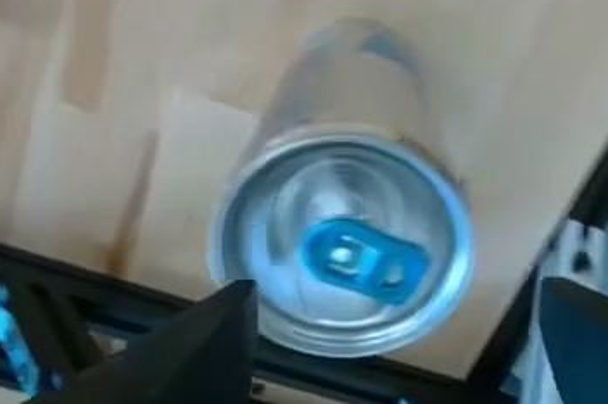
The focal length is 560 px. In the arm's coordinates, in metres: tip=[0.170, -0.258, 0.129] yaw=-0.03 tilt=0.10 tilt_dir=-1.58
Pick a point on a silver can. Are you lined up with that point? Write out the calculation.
Silver can: pixel (344, 244)
Spot straight below the gripper: (403, 299)
Error right in the picture ≈ -0.011 m
Error up in the picture ≈ 0.012 m
Picture right, in the arm's axes = (cos(yaw), sin(yaw)) = (cos(-0.03), sin(-0.03)) = (1.000, -0.030)
Picture up, in the arm's axes = (-sin(yaw), cos(yaw)) = (0.030, 1.000)
Move = error right × picture right + error up × picture up = -0.011 × (1.000, -0.030) + 0.012 × (0.030, 1.000) = (-0.011, 0.012) m
Target = tip + move = (0.170, -0.258) + (-0.011, 0.012) = (0.159, -0.246) m
Length of the move = √((-0.011)² + 0.012²) = 0.016 m
Lined up (within 0.02 m)? 0.016 < 0.02, so yes
